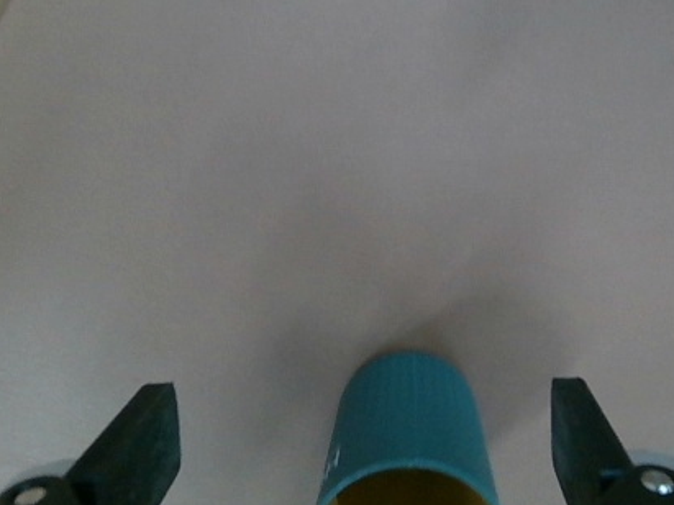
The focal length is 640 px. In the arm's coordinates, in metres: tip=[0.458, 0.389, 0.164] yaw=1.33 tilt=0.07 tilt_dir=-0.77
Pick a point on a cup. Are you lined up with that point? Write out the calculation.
Cup: pixel (407, 458)
Spot straight below the gripper: (394, 218)
Offset right in the picture ≈ 0.008 m
Offset up in the picture ≈ -0.068 m
Picture right, in the arm's axes = (cos(yaw), sin(yaw)) = (cos(1.33), sin(1.33)) = (0.238, 0.971)
Picture up, in the arm's axes = (-sin(yaw), cos(yaw)) = (-0.971, 0.238)
Move = offset right × picture right + offset up × picture up = 0.008 × (0.238, 0.971) + (-0.068) × (-0.971, 0.238) = (0.068, -0.008) m
Target = tip + move = (0.458, 0.389) + (0.068, -0.008) = (0.526, 0.381) m
Distance to move = √(0.068² + (-0.008)²) = 0.068 m
Lined up (within 0.02 m)? 0.068 ≥ 0.02, so no
